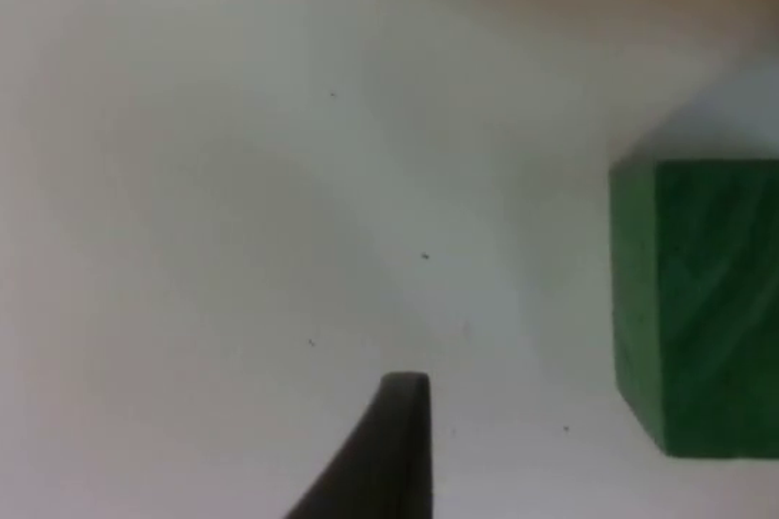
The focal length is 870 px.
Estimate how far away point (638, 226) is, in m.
0.160
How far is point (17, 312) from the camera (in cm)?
20.1
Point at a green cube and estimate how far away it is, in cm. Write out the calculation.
Position in the image: (761, 269)
Edges: (758, 160), (758, 456)
Size in the image = 456 - 160 = 296 px
Real size ≈ 4.8 cm
Distance = focal length * real size / size in the image = 870 * 4.8 / 296 = 14.1 cm
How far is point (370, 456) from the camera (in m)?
0.091
